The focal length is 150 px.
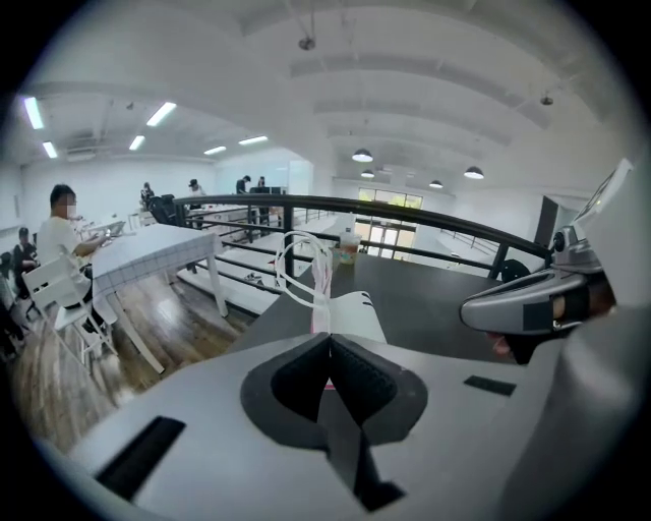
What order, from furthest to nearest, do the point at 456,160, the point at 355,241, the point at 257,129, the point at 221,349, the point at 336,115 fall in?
the point at 456,160 > the point at 336,115 > the point at 257,129 > the point at 221,349 > the point at 355,241

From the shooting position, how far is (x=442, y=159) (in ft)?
14.024

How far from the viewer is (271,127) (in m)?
2.376

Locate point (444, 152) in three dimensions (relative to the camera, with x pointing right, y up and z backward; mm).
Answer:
(3966, 3627, -3887)

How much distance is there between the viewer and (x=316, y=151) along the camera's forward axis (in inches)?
170.58

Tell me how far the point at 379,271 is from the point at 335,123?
5.232m

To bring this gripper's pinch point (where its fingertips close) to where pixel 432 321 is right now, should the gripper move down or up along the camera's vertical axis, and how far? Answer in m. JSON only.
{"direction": "down", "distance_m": 0.116}

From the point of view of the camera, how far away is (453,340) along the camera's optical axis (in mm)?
283

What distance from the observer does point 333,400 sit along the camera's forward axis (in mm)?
179

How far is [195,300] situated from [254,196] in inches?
49.37

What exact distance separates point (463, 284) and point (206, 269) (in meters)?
2.120

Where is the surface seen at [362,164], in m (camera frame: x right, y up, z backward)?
(1.468, 3.957, -5.824)

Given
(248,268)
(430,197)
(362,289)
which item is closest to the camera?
(362,289)

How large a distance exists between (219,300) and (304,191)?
4.692 meters

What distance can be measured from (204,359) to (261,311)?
568mm

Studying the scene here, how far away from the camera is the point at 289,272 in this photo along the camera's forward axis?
1.121 metres

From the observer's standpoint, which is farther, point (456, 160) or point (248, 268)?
point (456, 160)

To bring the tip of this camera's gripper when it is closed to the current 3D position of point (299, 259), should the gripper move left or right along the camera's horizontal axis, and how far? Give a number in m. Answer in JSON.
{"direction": "left", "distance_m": 0.204}

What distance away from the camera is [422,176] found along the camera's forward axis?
5332 mm

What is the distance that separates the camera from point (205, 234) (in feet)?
2.898

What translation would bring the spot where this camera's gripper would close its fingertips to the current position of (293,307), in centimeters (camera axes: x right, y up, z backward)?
(-9.3, -7.0, -25.7)

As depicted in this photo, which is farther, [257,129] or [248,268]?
[257,129]

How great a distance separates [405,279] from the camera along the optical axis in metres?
0.572

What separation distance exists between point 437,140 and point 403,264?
5.541 meters

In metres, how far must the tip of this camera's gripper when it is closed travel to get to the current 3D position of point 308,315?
0.257

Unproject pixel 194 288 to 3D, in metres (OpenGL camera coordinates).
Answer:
(-1.522, -0.348, -1.429)

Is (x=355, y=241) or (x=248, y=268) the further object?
(x=248, y=268)
